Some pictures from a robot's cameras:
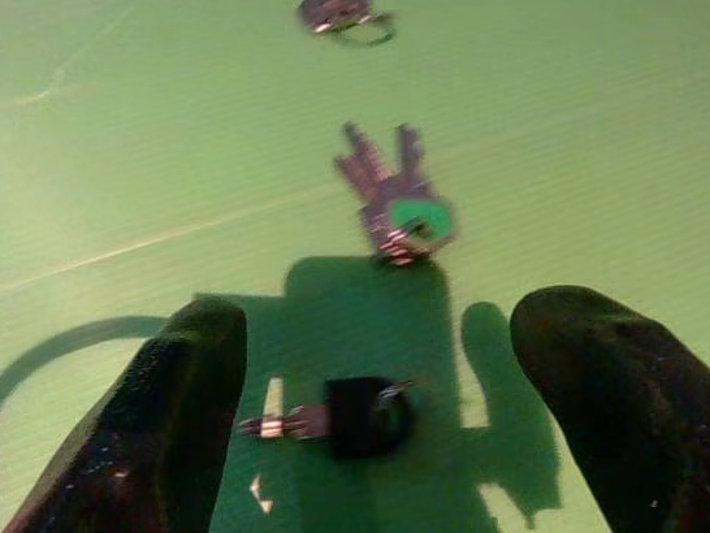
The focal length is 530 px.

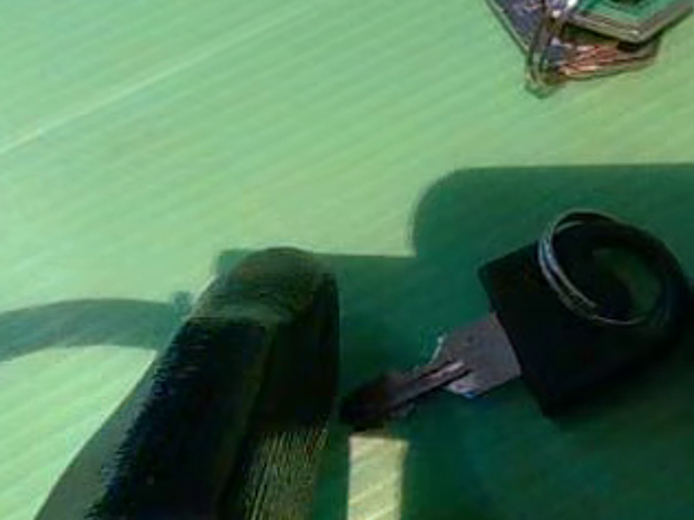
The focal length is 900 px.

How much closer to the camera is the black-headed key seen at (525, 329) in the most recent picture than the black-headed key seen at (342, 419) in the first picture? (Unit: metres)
0.022 metres.
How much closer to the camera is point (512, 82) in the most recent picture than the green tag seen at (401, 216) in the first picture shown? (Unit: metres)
0.023 metres.
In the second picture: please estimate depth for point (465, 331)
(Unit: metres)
About 0.107 metres.
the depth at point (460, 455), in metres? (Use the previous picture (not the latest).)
About 0.127 metres.
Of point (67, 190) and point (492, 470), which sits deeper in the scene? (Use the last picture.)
Point (67, 190).
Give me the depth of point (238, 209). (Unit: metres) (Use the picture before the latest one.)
About 0.149 metres.
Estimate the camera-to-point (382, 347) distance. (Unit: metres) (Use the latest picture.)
About 0.113 metres.
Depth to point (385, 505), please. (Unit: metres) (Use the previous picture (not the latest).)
About 0.122 metres.
